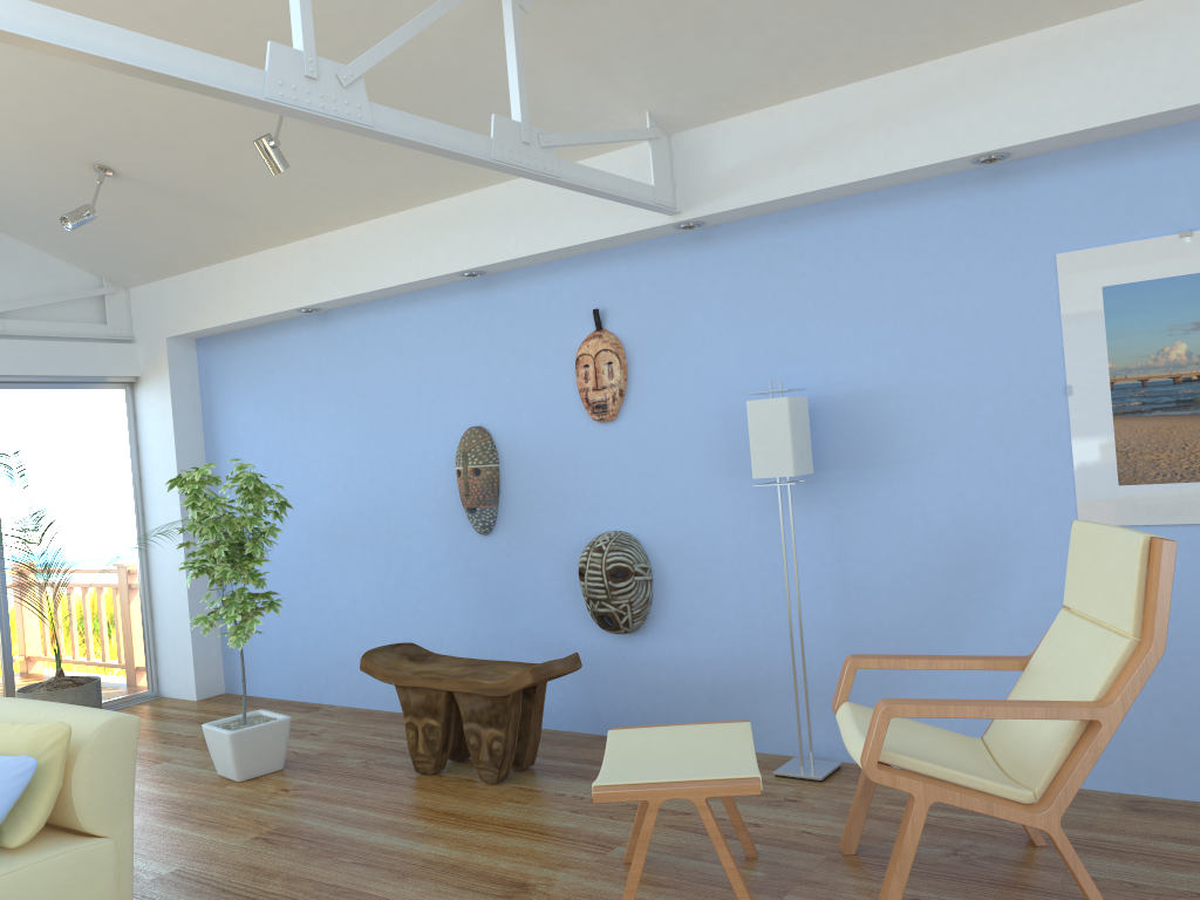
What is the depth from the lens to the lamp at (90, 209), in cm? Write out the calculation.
Opposite edges: (109, 167), (67, 231)
Real span parallel to the image plane ≈ 36.8 cm
Span in the image = sqrt((109 - 67)^2 + (231 - 167)^2) = 77 px
Focal length ≈ 1040 px
Depth = focal length * real span / span in the image = 1040 * 36.8 / 77 = 497.0 cm
